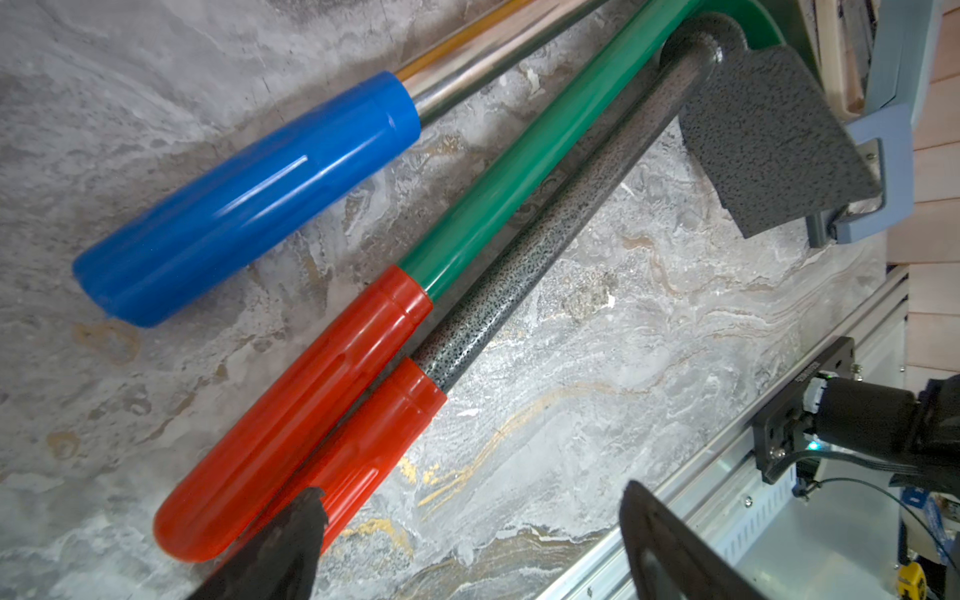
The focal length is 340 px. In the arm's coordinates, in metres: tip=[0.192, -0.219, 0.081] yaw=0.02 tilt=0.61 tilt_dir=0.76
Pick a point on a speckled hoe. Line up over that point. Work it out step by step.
Speckled hoe: at (546, 248)
Spot straight below the gripper: (422, 436)
Gap right in the image: about 0.058 m
Gap up in the image: about 0.071 m
Image right, in the arm's axes = (cos(yaw), sin(yaw)) = (cos(0.02), sin(0.02)) = (1.000, 0.020)
Image up, in the arm's axes = (-sin(yaw), cos(yaw)) = (-0.020, 1.000)
Move = gap right * image right + gap up * image up = 0.058 * (1.000, 0.020) + 0.071 * (-0.020, 1.000) = (0.057, 0.072) m
New position = tip + move = (0.192, -0.219) + (0.057, 0.072) = (0.249, -0.147) m
Distance to move = sqrt(0.057^2 + 0.072^2) = 0.092 m
Lined up already (within 0.02 m)? 0.092 >= 0.02, so no
